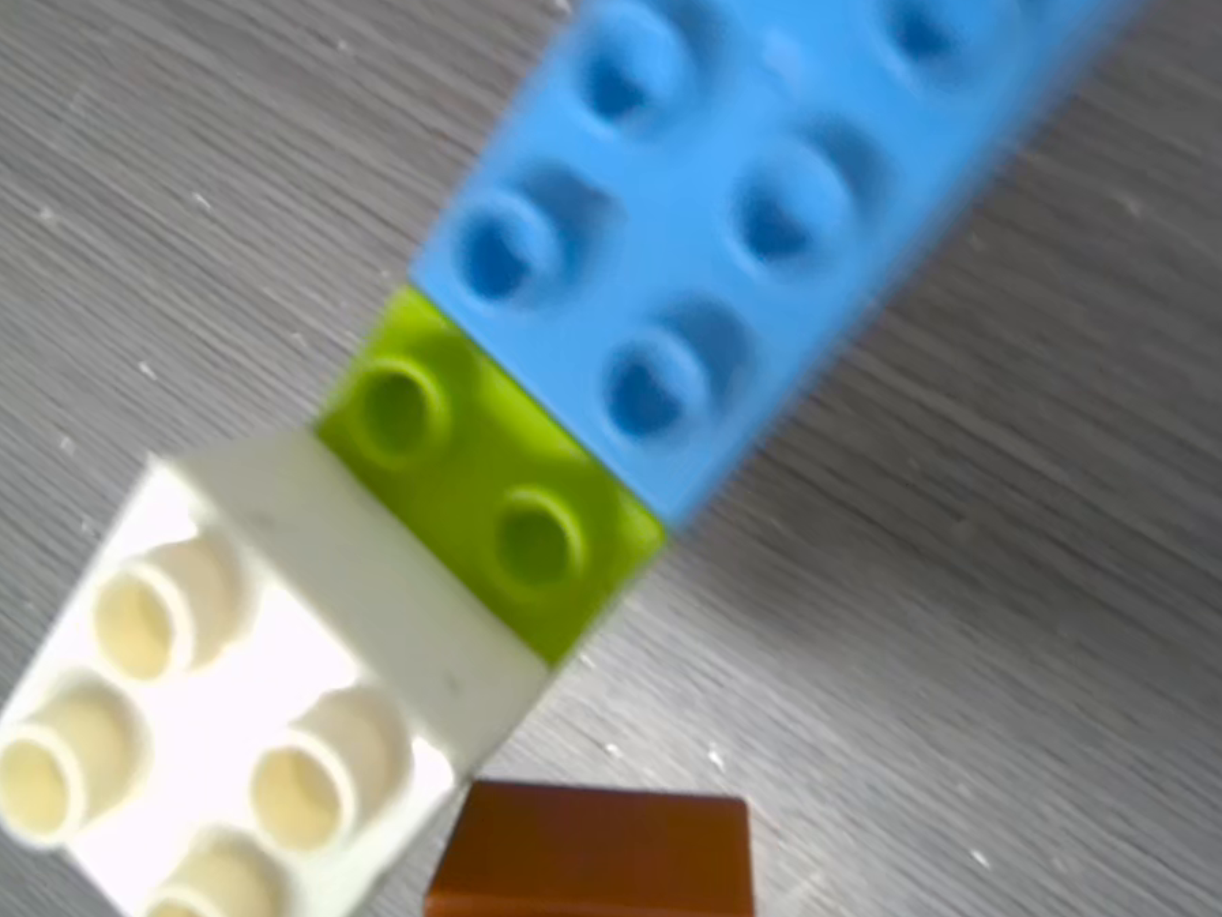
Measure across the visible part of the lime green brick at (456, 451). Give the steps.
Physical size ≈ 3.3 cm
Edges: (358, 357), (611, 600)
Size in the image = √((611 - 358)² + (600 - 357)²) = 351 px
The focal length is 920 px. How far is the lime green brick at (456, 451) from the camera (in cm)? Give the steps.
Distance from the camera = focal length · physical size / size in the image = 920 · 3.3 / 351 = 8.6 cm
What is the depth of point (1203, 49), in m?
0.127
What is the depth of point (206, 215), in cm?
17.4
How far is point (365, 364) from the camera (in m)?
0.090
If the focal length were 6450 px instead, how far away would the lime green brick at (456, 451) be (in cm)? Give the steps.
Distance from the camera = focal length · physical size / size in the image = 6450 · 3.3 / 351 = 60.6 cm
